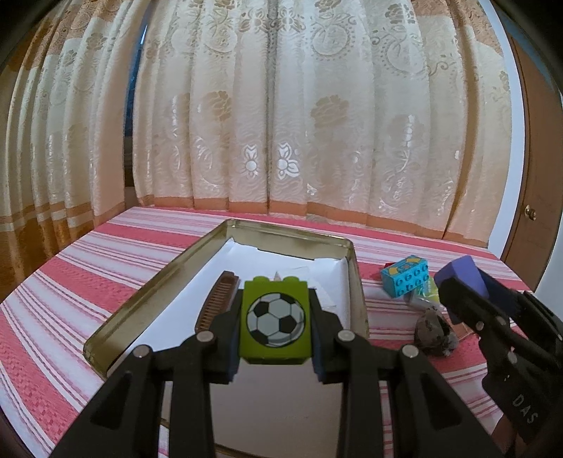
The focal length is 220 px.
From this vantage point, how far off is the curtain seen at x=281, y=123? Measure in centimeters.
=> 39.5
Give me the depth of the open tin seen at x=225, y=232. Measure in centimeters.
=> 32.8
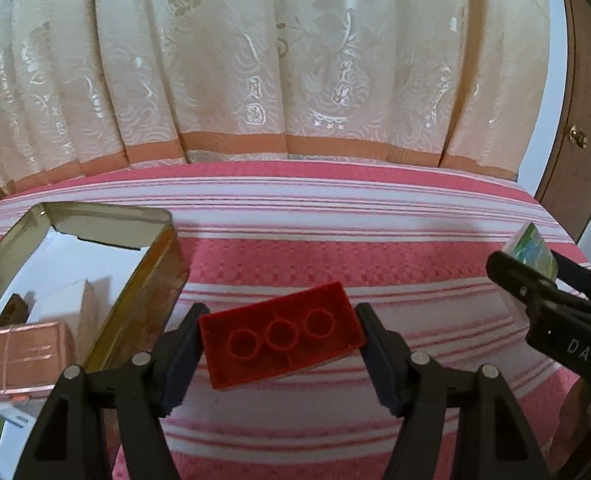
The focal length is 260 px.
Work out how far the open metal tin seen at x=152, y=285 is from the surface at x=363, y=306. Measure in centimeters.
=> 11.6
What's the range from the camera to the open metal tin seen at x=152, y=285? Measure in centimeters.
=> 13.4
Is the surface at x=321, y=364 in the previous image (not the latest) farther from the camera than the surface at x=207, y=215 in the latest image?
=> No
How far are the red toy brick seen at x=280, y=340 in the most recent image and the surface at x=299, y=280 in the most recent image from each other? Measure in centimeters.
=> 9.6
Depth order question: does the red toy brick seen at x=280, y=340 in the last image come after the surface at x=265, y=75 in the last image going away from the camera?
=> No
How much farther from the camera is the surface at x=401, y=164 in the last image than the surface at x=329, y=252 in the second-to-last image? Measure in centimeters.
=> 5.6
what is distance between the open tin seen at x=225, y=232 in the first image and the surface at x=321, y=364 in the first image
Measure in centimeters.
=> 28.3
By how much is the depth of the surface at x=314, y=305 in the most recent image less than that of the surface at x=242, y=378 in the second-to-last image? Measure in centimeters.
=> 4.3
